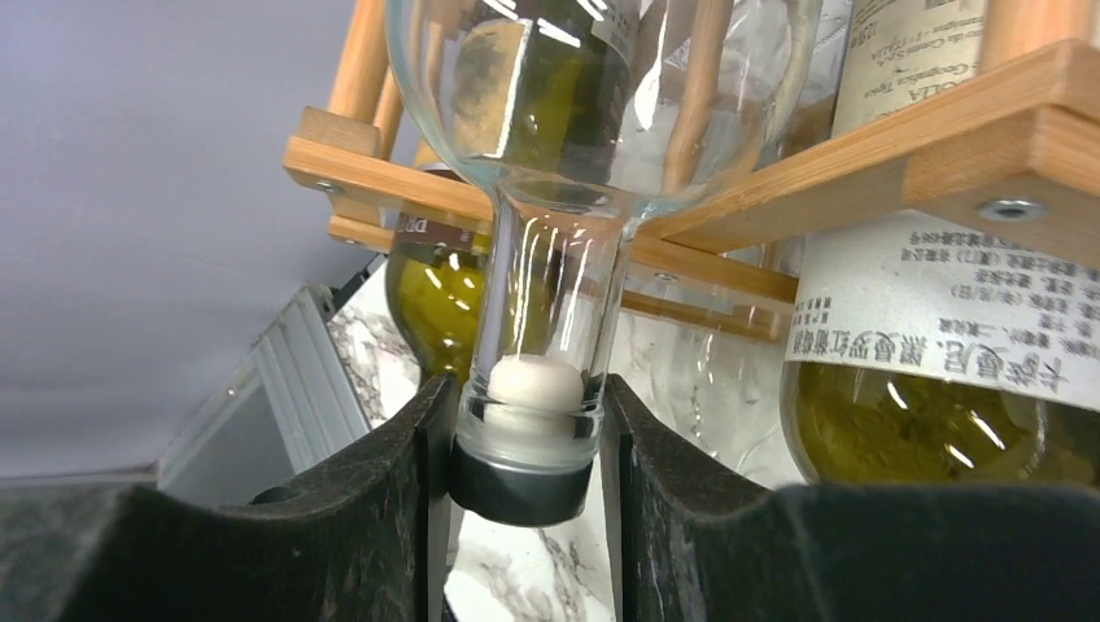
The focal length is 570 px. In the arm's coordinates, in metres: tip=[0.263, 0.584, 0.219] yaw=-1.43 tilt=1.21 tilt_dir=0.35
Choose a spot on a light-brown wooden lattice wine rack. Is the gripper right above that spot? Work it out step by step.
Light-brown wooden lattice wine rack: pixel (998, 139)
Going straight down, the gripper lands at: (533, 386)
Offset right in the picture ≈ 0.098 m
Offset up in the picture ≈ 0.019 m
Picture right, in the arm's axes = (cos(yaw), sin(yaw)) = (cos(-1.43), sin(-1.43)) = (0.140, -0.990)
Picture up, in the arm's axes = (-sin(yaw), cos(yaw)) = (0.990, 0.140)
Move = offset right × picture right + offset up × picture up = 0.098 × (0.140, -0.990) + 0.019 × (0.990, 0.140) = (0.033, -0.094) m
Target = tip + move = (0.263, 0.584) + (0.033, -0.094) = (0.296, 0.490) m
Distance to move = √(0.033² + (-0.094)²) = 0.100 m
Lined up (within 0.02 m)? 0.100 ≥ 0.02, so no
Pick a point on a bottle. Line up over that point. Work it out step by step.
Bottle: pixel (941, 375)
Going straight down, the gripper lands at: (533, 386)
Offset right in the picture ≈ 0.091 m
Offset up in the picture ≈ -0.005 m
Picture right, in the arm's axes = (cos(yaw), sin(yaw)) = (cos(-1.43), sin(-1.43)) = (0.140, -0.990)
Picture up, in the arm's axes = (-sin(yaw), cos(yaw)) = (0.990, 0.140)
Move = offset right × picture right + offset up × picture up = 0.091 × (0.140, -0.990) + (-0.005) × (0.990, 0.140) = (0.008, -0.091) m
Target = tip + move = (0.263, 0.584) + (0.008, -0.091) = (0.271, 0.493) m
Distance to move = √(0.008² + (-0.091)²) = 0.091 m
Already lined up (within 0.02 m)? 0.091 ≥ 0.02, so no
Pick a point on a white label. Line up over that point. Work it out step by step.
White label: pixel (929, 301)
Going straight down, the gripper lands at: (533, 386)
Offset right in the picture ≈ 0.091 m
Offset up in the picture ≈ 0.011 m
Picture right, in the arm's axes = (cos(yaw), sin(yaw)) = (cos(-1.43), sin(-1.43)) = (0.140, -0.990)
Picture up, in the arm's axes = (-sin(yaw), cos(yaw)) = (0.990, 0.140)
Move = offset right × picture right + offset up × picture up = 0.091 × (0.140, -0.990) + 0.011 × (0.990, 0.140) = (0.024, -0.089) m
Target = tip + move = (0.263, 0.584) + (0.024, -0.089) = (0.287, 0.495) m
Distance to move = √(0.024² + (-0.089)²) = 0.092 m
Already lined up (within 0.02 m)? 0.092 ≥ 0.02, so no
